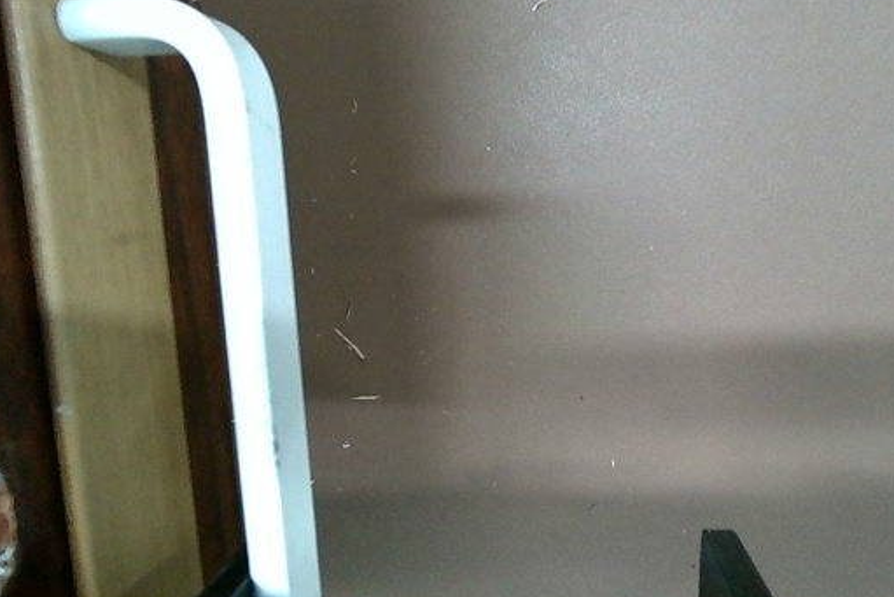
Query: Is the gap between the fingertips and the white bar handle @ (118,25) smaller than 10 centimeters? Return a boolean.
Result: False
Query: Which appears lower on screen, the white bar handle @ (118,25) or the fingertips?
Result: The fingertips
